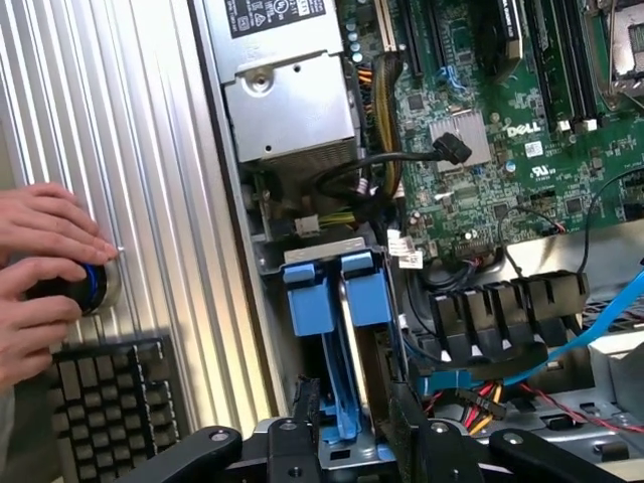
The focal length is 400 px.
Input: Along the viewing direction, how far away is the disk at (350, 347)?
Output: 223 millimetres
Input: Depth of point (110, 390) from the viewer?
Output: 365 millimetres
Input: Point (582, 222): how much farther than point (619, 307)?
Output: 111 millimetres
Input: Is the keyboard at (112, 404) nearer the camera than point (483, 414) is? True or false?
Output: false
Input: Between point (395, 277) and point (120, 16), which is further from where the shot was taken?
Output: point (120, 16)
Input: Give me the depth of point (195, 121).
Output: 388 millimetres
